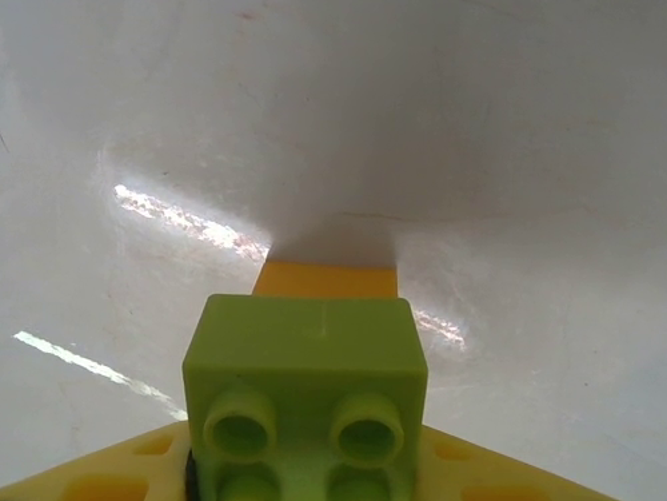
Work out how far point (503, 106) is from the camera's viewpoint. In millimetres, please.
104 millimetres
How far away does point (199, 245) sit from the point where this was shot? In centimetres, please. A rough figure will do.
12 centimetres
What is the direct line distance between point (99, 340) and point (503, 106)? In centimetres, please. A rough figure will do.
12 centimetres
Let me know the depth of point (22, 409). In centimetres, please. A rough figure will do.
16 centimetres
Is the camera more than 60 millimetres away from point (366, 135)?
yes
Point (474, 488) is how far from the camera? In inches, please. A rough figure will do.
3 inches
